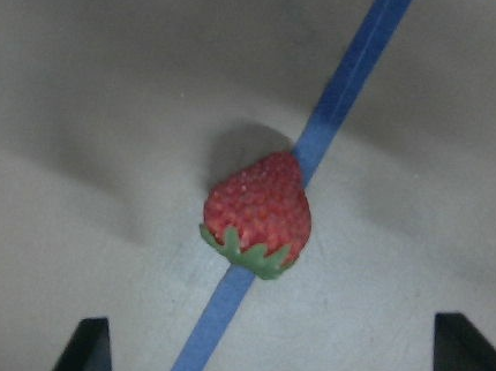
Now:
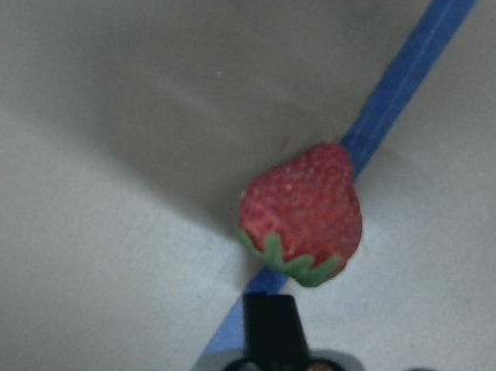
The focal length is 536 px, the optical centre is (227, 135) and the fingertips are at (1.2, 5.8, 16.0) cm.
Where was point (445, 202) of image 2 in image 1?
[387, 202]
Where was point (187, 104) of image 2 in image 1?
[155, 124]
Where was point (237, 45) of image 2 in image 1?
[196, 71]
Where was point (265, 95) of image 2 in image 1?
[223, 112]
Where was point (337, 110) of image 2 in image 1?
[286, 123]
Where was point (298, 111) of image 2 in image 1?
[252, 125]
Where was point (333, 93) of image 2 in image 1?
[281, 109]
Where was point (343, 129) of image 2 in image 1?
[292, 140]
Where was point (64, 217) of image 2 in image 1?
[48, 230]
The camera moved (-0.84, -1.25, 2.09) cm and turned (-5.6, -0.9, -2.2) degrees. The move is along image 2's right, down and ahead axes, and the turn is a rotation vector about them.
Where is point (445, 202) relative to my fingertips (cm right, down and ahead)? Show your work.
Same point in image 1: (387, 202)
Lens distortion: small
Corrected for the turn = (387, 202) rotated by (5.6, 0.9, 2.2) degrees = (393, 156)
Shift in x = 393 - 445 = -52 px
Pixels from centre = 393 - 227 = 166 px
Depth = (focal length * move right - pixels from centre * move ahead) / shift = (536 * (-0.84) - 166 * 2.09) / (-52) = (-450.24 - 346.94) / (-52) = -797.18 / (-52) = 15.3 cm
Right of the camera = (x - centre x) * depth / focal length = (445 - 227) * 15.3 / 536 = 6.2 cm
Down from the camera = (y - centre y) * depth / focal length = (202 - 135) * 15.3 / 536 = 1.9 cm
Offset = (right, down, depth) - fingertips = (6.2, 1.9, 15.3) - (1.2, 5.8, 16.0) = (5.0, -3.9, -0.7) cm
Between the fingers? no
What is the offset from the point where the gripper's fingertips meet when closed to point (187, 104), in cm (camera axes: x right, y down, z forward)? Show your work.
Same point in image 1: (155, 124)
Lens distortion: small
Corrected for the turn = (155, 124) rotated by (5.6, 0.9, 2.2) degrees = (165, 69)
Shift in y = 69 - 104 = -35 px
Pixels from centre = 69 - 135 = -66 px
Depth = (focal length * move down - pixels from centre * move ahead) / shift = (536 * (-1.25) - (-66) * 2.09) / (-35) = (-670 - (-137.94)) / (-35) = -532.06 / (-35) = 15.2 cm
Right of the camera = (x - centre x) * depth / focal length = (187 - 227) * 15.2 / 536 = -1.1 cm
Down from the camera = (y - centre y) * depth / focal length = (104 - 135) * 15.2 / 536 = -0.9 cm
Offset = (right, down, depth) - fingertips = (-1.1, -0.9, 15.2) - (1.2, 5.8, 16.0) = (-2.3, -6.7, -0.8) cm
Between the fingers? no
